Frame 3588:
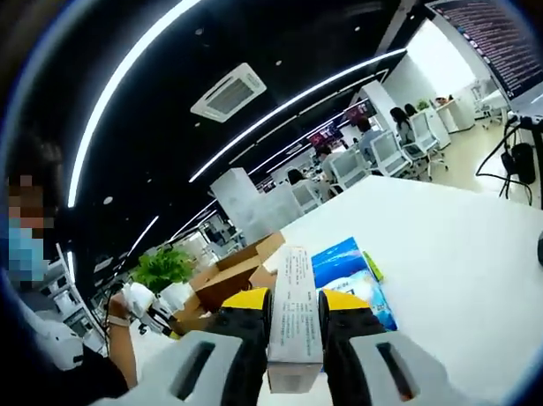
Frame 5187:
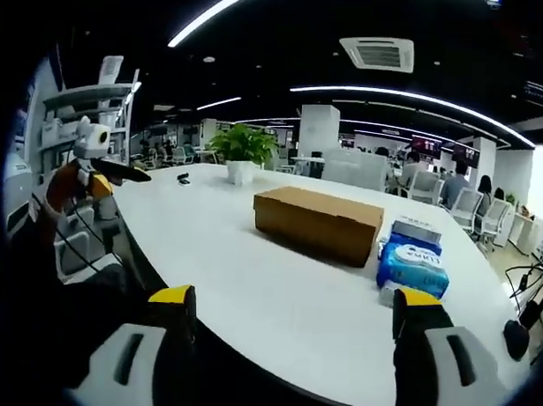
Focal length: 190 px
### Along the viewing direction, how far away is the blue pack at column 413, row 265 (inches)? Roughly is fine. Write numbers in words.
nine inches

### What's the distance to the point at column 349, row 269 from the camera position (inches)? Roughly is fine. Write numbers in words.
thirteen inches

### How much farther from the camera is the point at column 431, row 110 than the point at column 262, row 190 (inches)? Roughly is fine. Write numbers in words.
eighty-five inches

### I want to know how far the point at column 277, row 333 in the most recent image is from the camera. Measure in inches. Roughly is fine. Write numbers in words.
eight inches

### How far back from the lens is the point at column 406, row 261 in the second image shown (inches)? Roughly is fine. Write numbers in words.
ten inches

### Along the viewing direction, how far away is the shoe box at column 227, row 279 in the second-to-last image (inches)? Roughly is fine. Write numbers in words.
seventeen inches

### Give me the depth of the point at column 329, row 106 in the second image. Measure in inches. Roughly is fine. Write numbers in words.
one hundred ninety-seven inches

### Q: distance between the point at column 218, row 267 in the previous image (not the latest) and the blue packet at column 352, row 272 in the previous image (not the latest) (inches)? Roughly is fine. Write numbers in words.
twenty-two inches

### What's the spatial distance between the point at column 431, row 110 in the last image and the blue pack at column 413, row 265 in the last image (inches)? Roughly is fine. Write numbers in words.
two hundred fifteen inches

